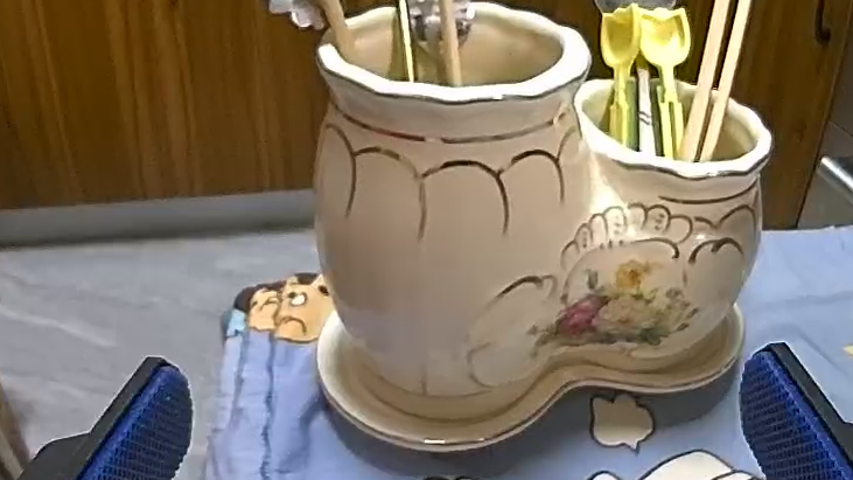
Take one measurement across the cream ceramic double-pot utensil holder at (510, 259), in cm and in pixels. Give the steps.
Physical size ≈ 14.6 cm
Opposite edges: (542, 18), (542, 412)
Size in pixels = 412 - 18 = 394 px
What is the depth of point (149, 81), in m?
1.041
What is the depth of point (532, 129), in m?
0.204
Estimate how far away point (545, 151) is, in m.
0.210
